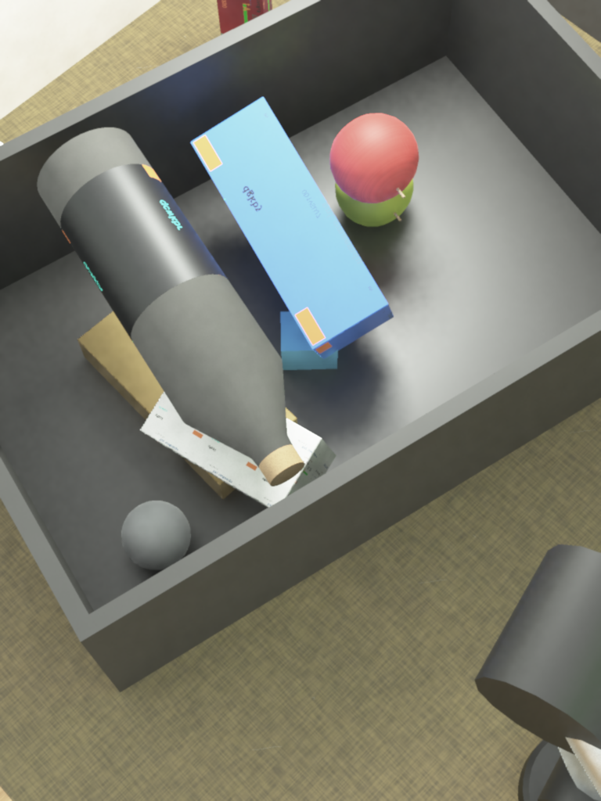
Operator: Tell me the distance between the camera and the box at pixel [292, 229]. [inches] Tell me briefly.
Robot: Roughly 40.0 in.
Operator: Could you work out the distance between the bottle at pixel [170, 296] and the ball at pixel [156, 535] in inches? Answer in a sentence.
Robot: It comes to 7.8 in.
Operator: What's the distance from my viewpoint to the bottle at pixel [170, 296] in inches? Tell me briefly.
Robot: Roughly 35.6 in from the viewpoint.
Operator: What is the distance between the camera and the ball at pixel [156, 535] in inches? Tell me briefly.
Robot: Maybe 38.5 in.
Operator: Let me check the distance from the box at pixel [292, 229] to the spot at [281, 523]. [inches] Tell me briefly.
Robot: Close to 10.7 in.
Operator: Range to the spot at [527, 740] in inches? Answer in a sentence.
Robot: The spot at [527, 740] sits about 37.8 in away.
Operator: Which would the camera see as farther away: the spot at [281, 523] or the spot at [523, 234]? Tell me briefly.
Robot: The spot at [523, 234].
